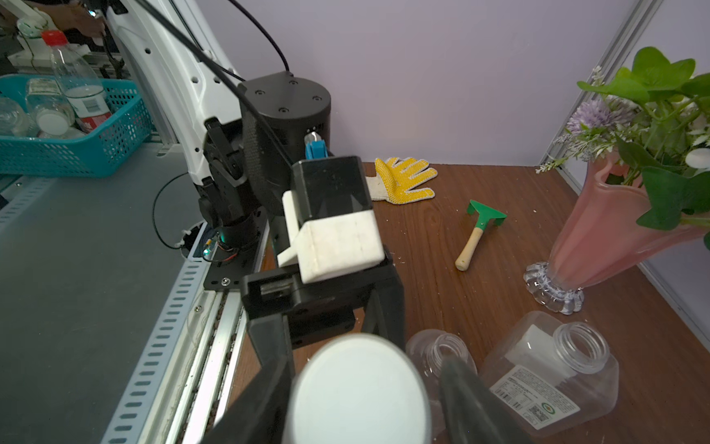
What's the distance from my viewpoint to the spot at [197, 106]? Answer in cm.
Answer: 27.9
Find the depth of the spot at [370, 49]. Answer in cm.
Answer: 57.0
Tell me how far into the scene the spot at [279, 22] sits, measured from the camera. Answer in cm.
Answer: 53.6
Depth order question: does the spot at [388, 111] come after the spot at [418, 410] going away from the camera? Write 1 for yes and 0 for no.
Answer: 1
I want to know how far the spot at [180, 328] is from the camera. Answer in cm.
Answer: 40.9
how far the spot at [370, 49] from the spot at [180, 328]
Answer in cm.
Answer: 58.5
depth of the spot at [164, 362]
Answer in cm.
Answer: 37.7
